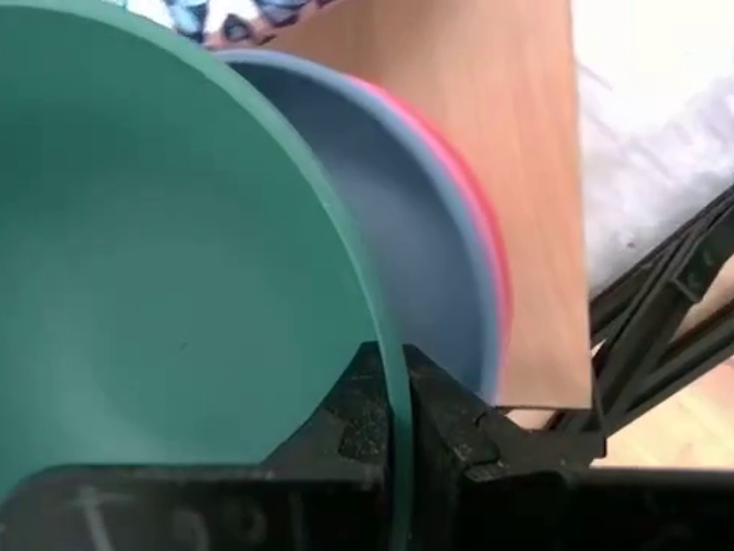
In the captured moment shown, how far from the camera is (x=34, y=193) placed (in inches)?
5.07

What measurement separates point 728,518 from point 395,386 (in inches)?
2.03

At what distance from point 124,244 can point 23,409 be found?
6.1cm

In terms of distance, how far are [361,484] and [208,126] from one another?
9.3cm

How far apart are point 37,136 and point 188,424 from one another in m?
0.088

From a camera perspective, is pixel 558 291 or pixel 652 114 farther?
pixel 652 114

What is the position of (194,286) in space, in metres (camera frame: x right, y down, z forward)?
(-0.047, 0.003, 0.133)

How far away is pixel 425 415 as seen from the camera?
0.237ft

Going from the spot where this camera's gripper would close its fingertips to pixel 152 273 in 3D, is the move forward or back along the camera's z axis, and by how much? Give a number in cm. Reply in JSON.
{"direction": "forward", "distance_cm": 2.6}

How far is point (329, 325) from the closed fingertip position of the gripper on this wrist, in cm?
1.7

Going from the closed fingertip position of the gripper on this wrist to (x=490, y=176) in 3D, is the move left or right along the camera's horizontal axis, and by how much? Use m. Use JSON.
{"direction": "right", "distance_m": 0.047}

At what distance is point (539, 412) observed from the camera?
0.754 ft

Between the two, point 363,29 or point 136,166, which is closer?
point 136,166

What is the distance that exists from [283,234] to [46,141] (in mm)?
67

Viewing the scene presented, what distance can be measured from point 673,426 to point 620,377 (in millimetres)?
128

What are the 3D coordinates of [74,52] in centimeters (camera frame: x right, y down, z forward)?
(-6.1, -4.6, 9.9)

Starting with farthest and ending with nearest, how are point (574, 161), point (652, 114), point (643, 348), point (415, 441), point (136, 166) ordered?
1. point (652, 114)
2. point (643, 348)
3. point (574, 161)
4. point (136, 166)
5. point (415, 441)

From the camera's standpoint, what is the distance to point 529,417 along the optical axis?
0.232 metres

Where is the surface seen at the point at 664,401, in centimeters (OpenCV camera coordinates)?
(19.7, 8.4, 33.5)

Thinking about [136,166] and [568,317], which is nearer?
[136,166]

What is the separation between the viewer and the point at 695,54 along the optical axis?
1.006ft

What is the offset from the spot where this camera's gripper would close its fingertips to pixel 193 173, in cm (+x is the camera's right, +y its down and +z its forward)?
(-4.7, -4.4, 0.9)

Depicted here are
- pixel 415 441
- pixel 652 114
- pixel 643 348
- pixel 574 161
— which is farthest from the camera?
pixel 652 114

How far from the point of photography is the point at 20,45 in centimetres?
9.9

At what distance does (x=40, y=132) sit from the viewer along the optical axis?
0.387 ft

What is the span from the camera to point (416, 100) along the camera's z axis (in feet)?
0.693

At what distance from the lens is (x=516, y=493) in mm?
45
